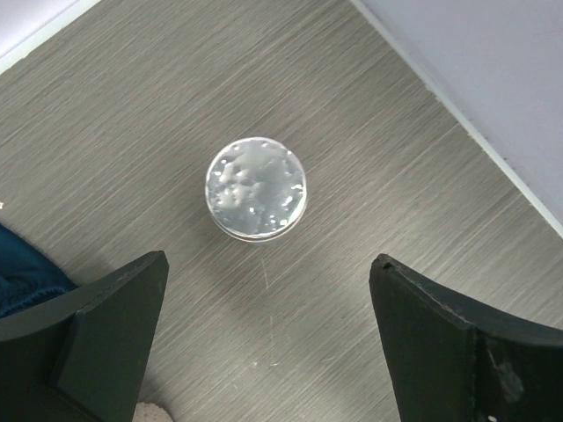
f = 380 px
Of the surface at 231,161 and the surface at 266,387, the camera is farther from the surface at 266,387.
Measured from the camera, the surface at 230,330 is 34.3 centimetres away.
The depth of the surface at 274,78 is 37.2 centimetres.
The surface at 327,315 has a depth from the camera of 34.7 centimetres.
